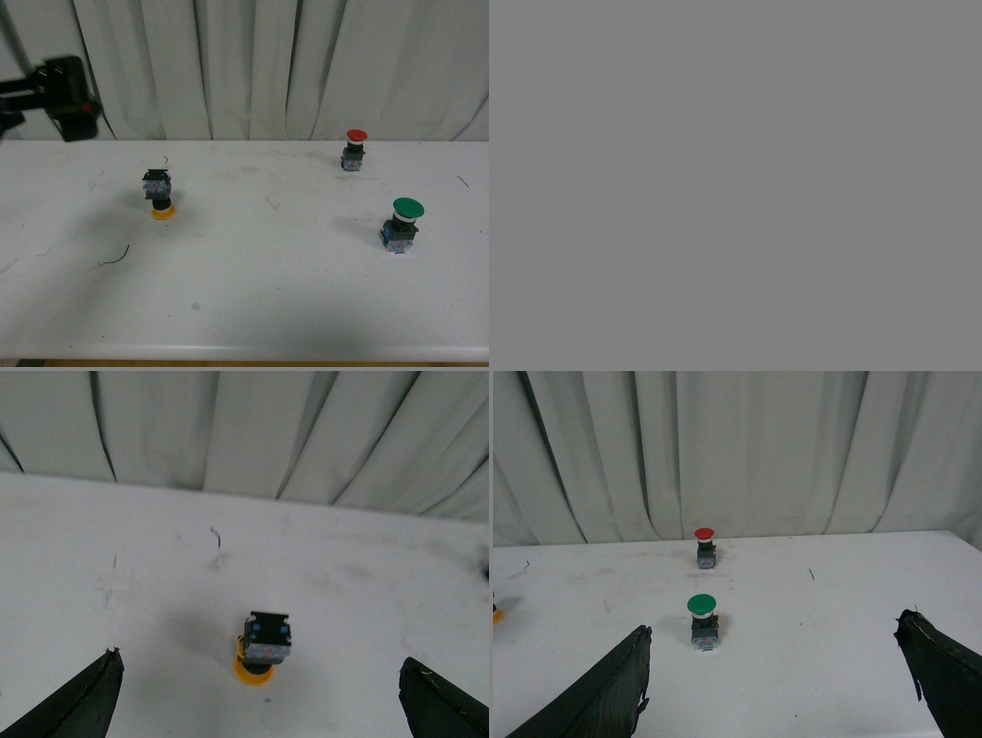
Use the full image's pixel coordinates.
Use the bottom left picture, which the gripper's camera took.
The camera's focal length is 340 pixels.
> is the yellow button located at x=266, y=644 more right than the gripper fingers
Yep.
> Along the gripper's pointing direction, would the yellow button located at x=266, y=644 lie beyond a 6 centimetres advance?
Yep.
